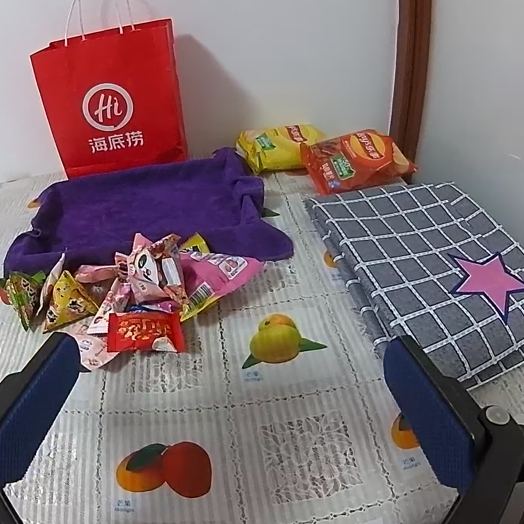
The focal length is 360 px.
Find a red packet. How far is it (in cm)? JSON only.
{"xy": [152, 330], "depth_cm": 34.3}
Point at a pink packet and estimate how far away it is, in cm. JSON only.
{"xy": [210, 275], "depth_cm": 37.9}
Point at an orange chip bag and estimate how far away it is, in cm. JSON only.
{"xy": [358, 159], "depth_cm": 56.2}
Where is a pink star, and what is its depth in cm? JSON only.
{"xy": [487, 277], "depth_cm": 35.6}
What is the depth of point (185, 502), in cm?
23.1
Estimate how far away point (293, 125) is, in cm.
72.8
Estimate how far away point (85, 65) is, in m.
0.483
